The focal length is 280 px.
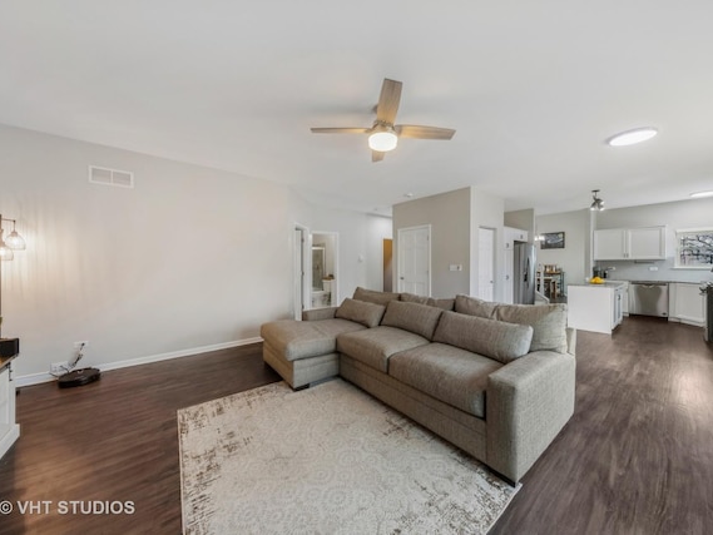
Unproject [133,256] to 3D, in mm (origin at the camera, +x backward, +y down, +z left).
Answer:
(-3469, -134, 2736)

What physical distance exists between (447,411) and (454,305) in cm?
125

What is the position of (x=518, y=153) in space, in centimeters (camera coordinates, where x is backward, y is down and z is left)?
(-334, -135, -193)

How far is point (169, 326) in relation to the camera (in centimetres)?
370

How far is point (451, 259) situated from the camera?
16.7ft

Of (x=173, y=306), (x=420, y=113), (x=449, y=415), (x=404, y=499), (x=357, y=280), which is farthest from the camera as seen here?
(x=357, y=280)

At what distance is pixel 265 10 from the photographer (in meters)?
1.48

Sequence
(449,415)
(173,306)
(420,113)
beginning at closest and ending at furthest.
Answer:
1. (449,415)
2. (420,113)
3. (173,306)

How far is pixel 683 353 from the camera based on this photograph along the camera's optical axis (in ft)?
12.8

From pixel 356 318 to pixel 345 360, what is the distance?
68cm

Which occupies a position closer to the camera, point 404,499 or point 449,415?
point 404,499

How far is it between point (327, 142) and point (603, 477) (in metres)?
3.46

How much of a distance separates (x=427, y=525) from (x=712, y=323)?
620 cm

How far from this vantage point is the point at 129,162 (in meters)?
3.41

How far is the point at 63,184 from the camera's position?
307cm

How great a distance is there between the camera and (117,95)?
2.26 metres

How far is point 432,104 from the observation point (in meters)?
2.31

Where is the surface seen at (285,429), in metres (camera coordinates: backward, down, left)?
(-2.16, 1.24, 0.55)

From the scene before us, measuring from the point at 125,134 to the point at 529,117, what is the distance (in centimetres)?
398

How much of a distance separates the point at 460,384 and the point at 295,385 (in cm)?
162

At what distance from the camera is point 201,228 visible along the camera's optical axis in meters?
3.90

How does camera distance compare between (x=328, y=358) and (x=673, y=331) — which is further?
(x=673, y=331)

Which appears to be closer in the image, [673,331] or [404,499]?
[404,499]
